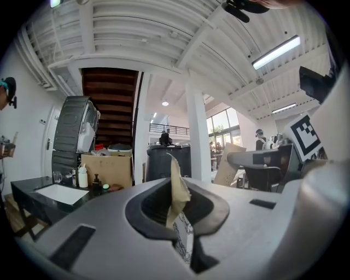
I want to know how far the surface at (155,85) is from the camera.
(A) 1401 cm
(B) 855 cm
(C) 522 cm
C
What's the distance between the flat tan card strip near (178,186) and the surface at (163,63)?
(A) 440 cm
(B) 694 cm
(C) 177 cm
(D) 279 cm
C
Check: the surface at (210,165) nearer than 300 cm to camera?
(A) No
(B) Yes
B
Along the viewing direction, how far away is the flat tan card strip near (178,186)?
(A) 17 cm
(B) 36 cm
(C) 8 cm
C
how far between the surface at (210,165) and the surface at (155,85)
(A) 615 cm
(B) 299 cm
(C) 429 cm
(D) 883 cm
A
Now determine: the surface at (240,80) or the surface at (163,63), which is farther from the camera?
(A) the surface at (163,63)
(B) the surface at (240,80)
B
